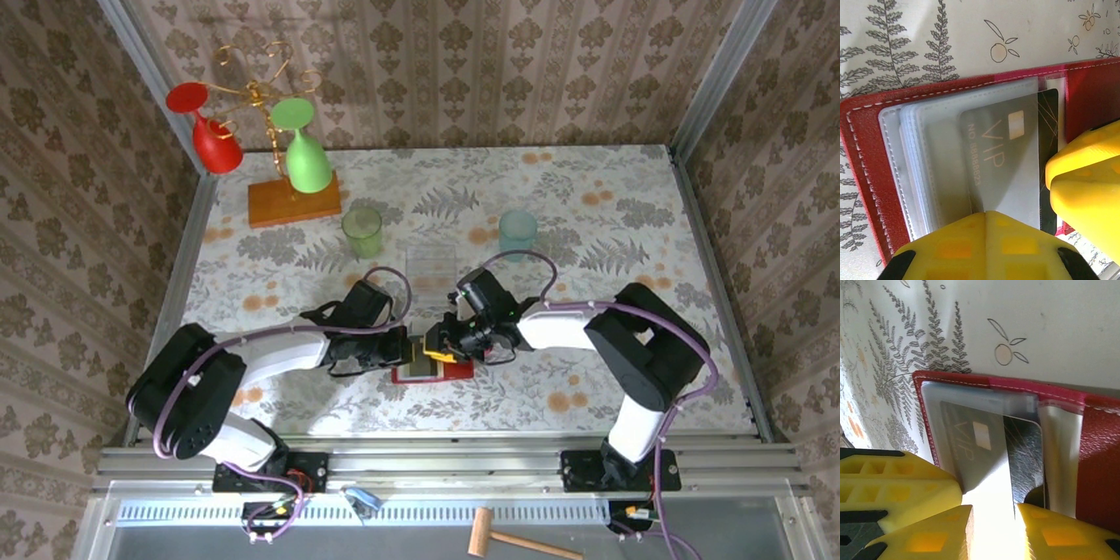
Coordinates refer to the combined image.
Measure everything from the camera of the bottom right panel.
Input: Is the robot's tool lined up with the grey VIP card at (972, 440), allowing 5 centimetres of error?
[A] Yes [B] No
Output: A
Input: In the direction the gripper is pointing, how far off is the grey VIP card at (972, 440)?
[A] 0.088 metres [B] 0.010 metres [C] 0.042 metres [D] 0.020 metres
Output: D
